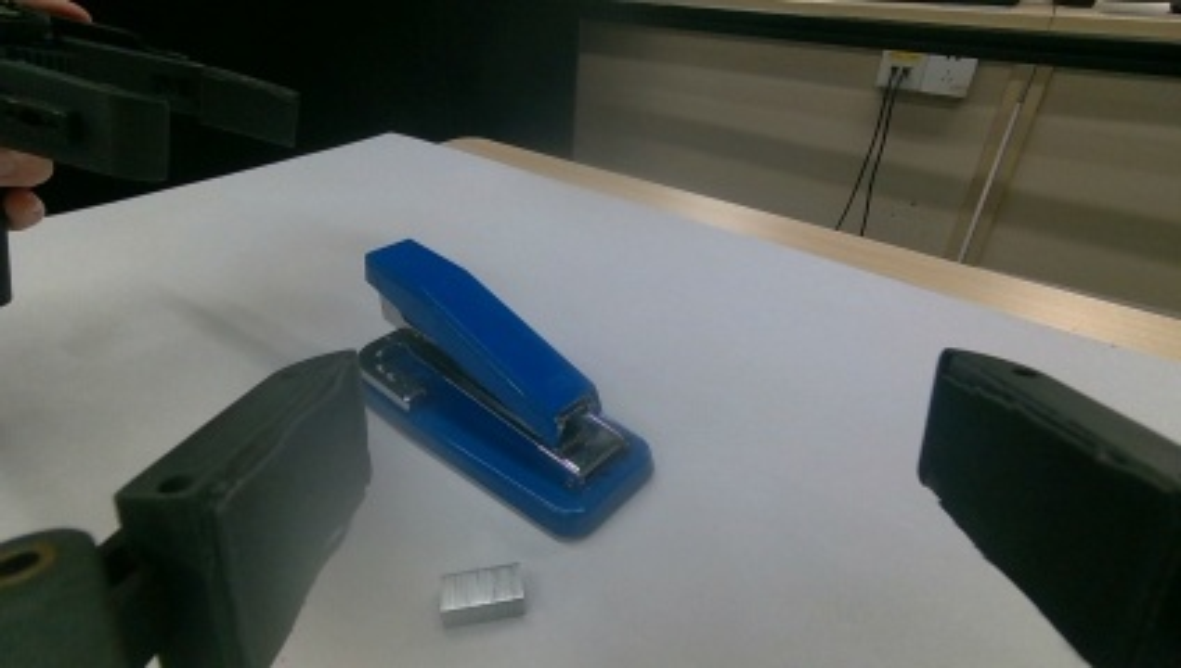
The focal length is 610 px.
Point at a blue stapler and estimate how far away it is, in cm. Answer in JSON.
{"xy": [469, 382], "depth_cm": 23.1}
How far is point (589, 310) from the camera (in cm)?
32.3
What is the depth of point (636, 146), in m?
1.673
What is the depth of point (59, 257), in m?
0.371
